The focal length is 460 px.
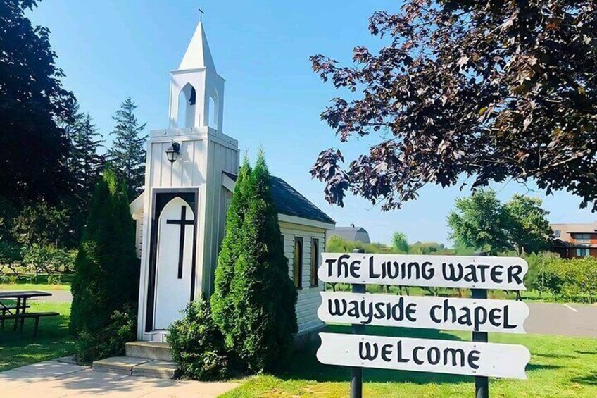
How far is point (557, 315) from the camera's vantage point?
1925cm

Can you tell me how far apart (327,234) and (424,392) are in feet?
20.7

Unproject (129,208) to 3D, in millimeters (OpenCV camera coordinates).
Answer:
(-3772, 205, 10211)

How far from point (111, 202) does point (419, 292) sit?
12.6m

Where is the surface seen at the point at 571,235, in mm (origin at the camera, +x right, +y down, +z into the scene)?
(34650, 4650, 57969)

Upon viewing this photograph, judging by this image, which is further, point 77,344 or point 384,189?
point 77,344

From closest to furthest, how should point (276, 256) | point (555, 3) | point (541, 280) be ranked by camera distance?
point (555, 3), point (276, 256), point (541, 280)

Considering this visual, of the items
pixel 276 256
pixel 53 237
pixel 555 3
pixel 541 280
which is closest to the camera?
pixel 555 3

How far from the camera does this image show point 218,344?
7504 mm

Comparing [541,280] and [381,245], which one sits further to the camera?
[541,280]

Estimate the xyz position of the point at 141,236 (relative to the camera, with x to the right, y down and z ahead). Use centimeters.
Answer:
(-335, 80, 977)

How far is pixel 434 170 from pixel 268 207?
11.4 feet

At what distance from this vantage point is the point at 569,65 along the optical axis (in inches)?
176

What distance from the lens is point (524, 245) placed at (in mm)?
37531

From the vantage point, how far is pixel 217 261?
801cm

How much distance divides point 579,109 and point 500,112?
2.49 ft

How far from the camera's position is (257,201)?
25.4 ft

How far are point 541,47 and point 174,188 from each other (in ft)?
21.5

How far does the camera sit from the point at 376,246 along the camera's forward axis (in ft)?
19.7

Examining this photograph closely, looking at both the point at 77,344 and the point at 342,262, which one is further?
the point at 77,344

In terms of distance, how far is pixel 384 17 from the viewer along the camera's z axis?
6.64 metres

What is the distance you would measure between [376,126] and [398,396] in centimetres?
377

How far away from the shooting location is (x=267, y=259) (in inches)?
298
